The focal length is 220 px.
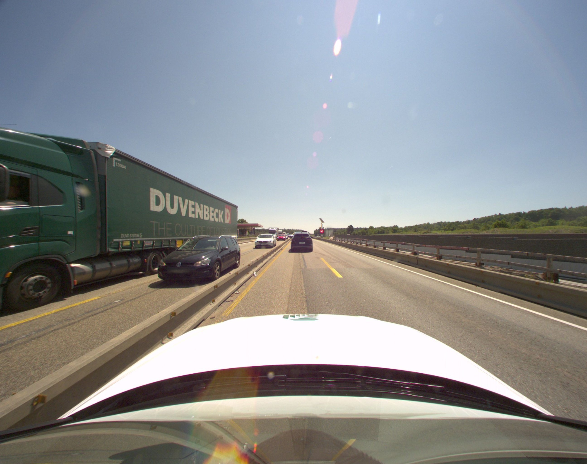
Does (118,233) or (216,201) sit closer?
(118,233)

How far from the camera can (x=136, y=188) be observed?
24.3ft

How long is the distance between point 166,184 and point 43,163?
438 cm

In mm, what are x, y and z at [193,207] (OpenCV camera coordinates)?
(-5392, -1204, 11366)

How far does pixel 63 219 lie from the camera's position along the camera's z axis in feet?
16.8

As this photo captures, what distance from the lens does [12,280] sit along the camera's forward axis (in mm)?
4193

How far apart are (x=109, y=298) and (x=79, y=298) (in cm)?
67

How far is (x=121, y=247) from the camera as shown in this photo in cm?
673

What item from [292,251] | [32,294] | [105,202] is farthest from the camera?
[292,251]

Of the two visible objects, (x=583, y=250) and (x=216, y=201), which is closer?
(x=216, y=201)

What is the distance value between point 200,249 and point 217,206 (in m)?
7.31

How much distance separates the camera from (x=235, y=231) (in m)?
19.0

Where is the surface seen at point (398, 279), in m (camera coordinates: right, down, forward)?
(3.24, 1.55, 7.08)

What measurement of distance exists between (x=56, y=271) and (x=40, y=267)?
418mm

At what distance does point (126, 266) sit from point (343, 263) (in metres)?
8.64

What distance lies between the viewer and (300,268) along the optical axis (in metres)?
9.46

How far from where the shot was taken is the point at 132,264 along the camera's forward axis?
7.34 m

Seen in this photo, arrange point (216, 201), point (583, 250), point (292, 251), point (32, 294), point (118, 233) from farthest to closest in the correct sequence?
point (583, 250)
point (292, 251)
point (216, 201)
point (118, 233)
point (32, 294)

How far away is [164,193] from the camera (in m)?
8.91

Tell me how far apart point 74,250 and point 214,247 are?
3.87 metres

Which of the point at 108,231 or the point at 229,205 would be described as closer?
the point at 108,231

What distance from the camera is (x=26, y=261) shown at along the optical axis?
14.5ft

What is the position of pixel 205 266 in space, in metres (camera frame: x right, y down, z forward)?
(-2.98, 1.13, 7.12)
